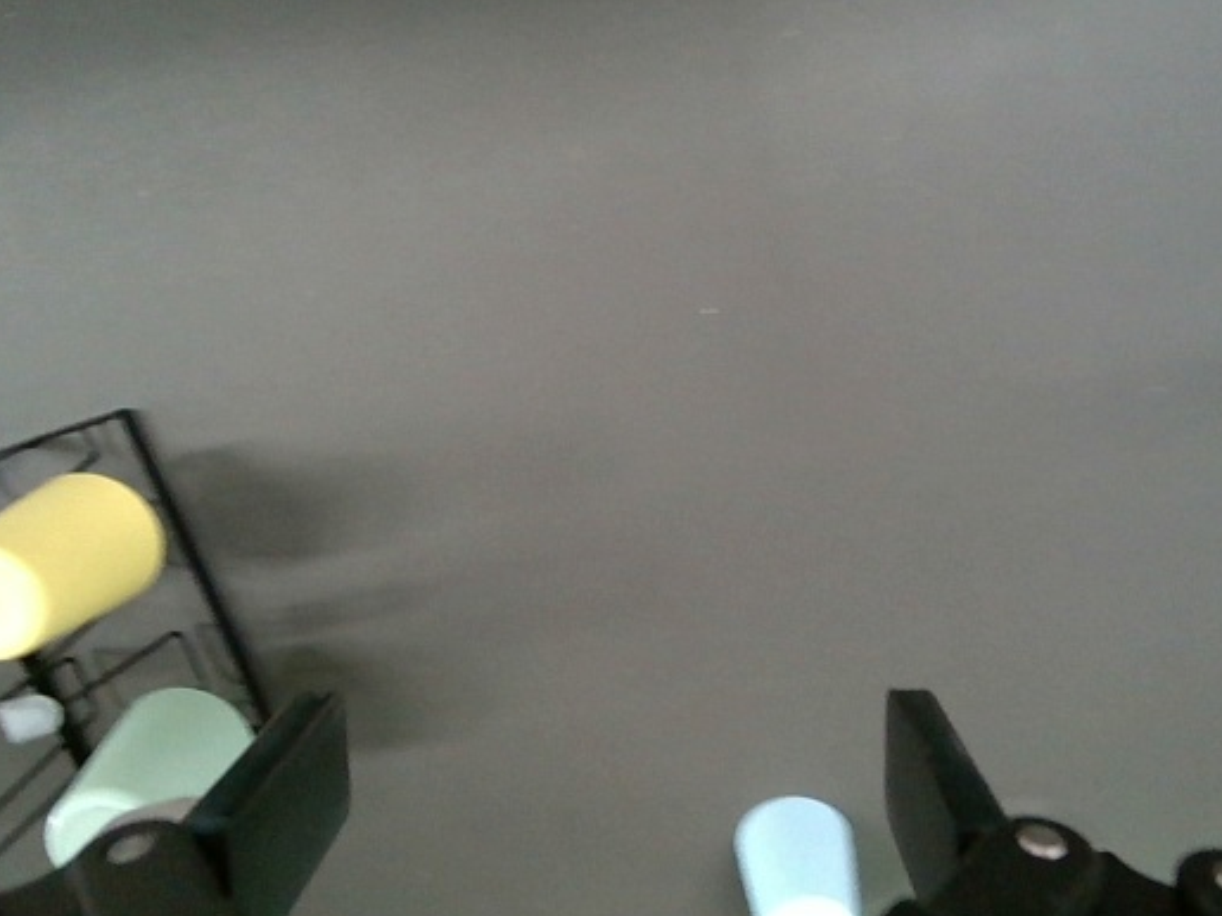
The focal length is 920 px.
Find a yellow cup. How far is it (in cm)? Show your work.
Location: (39, 561)
Endpoints: (7, 509), (77, 631)
Apparent span = √((77 - 7)² + (631 - 509)²) = 141 px
True span ≈ 6.8 cm
Distance = focal length · true span / apparent span = 920 · 6.8 / 141 = 44.4 cm
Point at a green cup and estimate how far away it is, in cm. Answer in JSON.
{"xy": [157, 765], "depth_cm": 46.2}
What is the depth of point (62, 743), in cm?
59.7
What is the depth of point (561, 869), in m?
0.64
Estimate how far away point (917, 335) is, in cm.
54.6
